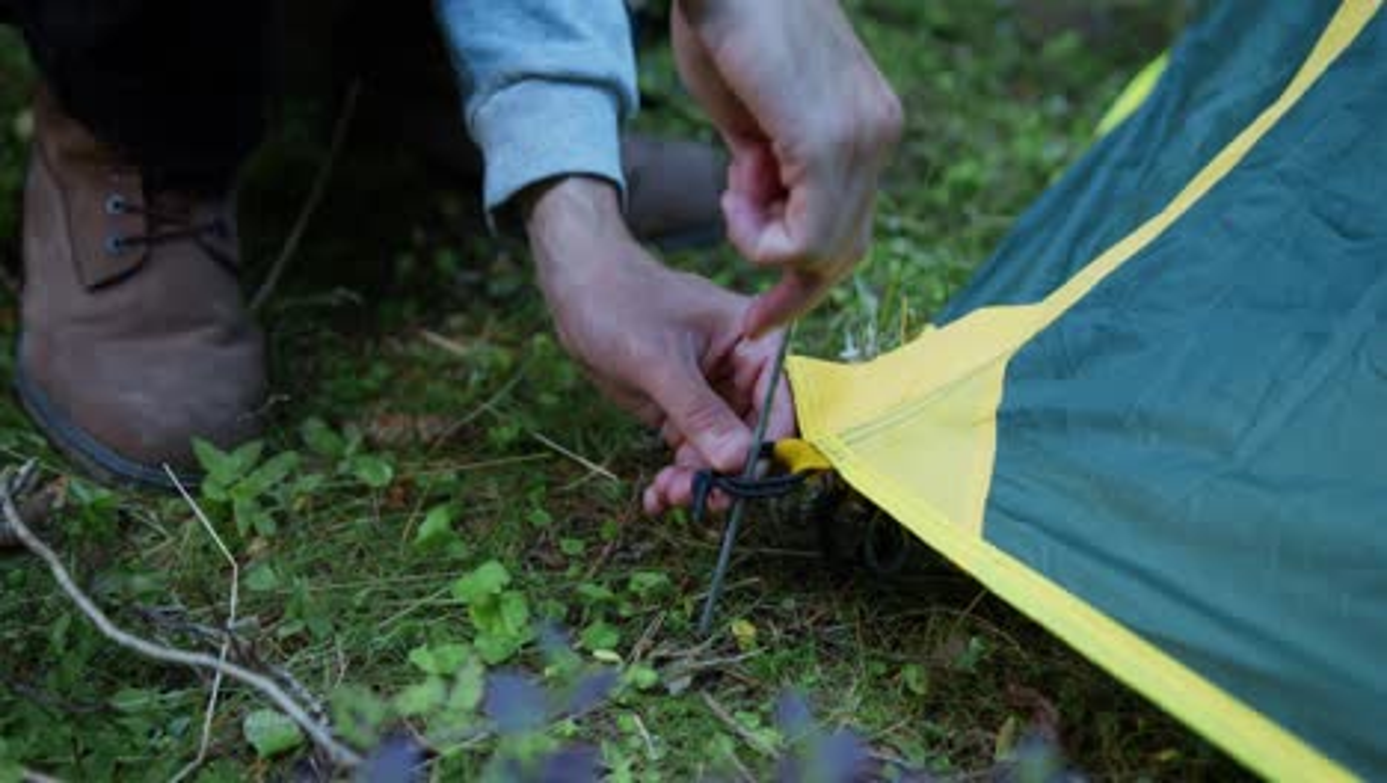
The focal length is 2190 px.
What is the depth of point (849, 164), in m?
0.767
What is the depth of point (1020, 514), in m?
0.842
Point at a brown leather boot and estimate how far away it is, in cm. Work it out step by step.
Location: (128, 312)
Edges: (45, 93), (182, 478)
Size in the image = sqrt((182 - 45)^2 + (478 - 93)^2) = 409 px
Physical size ≈ 19.0 cm
Depth = focal length * physical size / size in the image = 2190 * 19.0 / 409 = 101.7 cm
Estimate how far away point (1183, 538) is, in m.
0.815
